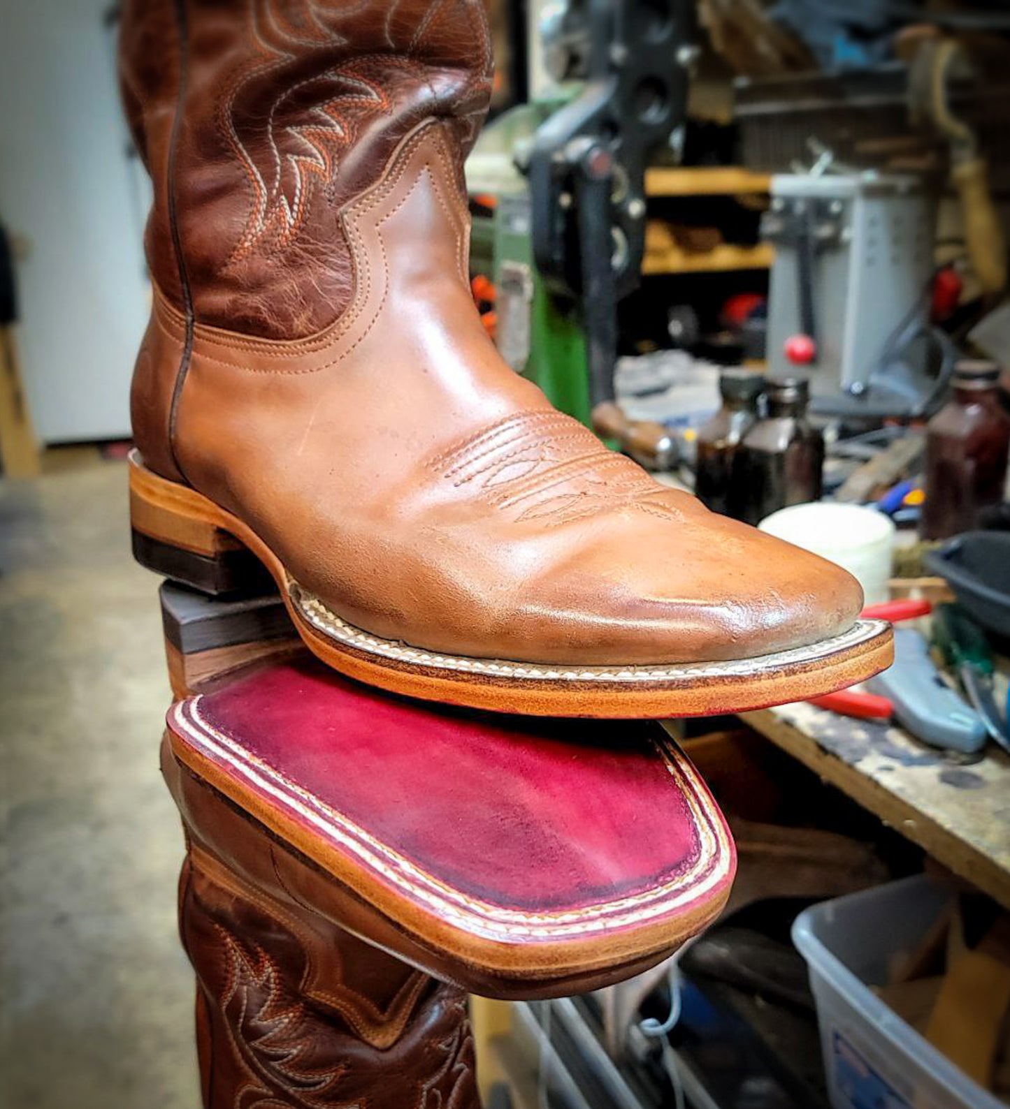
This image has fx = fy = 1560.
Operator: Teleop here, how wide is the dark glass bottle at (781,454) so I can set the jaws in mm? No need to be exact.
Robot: 66
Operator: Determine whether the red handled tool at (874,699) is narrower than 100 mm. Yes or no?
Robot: Yes
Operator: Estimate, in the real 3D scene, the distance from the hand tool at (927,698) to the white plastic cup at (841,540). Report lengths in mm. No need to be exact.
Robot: 143
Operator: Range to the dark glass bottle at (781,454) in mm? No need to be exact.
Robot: 1206
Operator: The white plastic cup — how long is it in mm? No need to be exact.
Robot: 86
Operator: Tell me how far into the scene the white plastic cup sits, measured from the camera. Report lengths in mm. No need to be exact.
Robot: 1059
